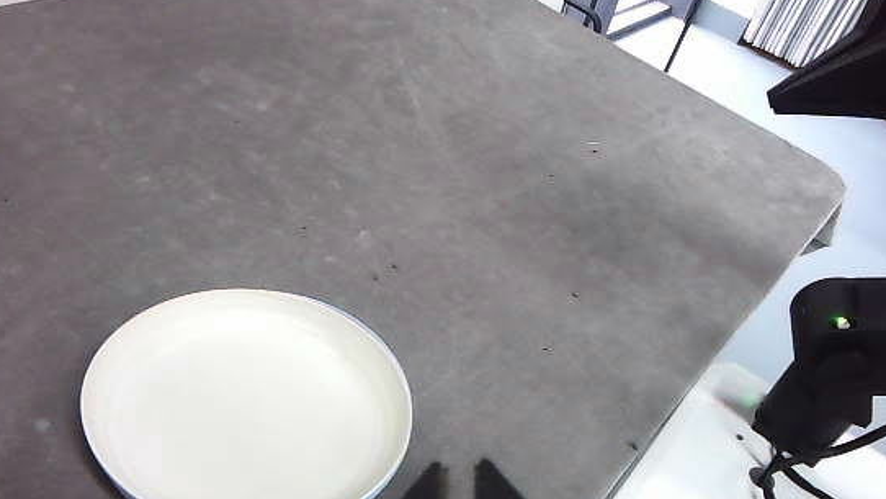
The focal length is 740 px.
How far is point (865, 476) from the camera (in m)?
0.594
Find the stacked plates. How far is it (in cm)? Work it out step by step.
Position in the image: (247, 411)
Endpoints: (80, 416), (412, 416)
Span in pixels = 412 - 80 = 332 px
Physical span ~ 20.9 cm
Depth = focal length * physical span / span in pixels = 740 * 20.9 / 332 = 46.6 cm
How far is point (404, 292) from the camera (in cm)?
62.5
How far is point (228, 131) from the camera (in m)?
0.726
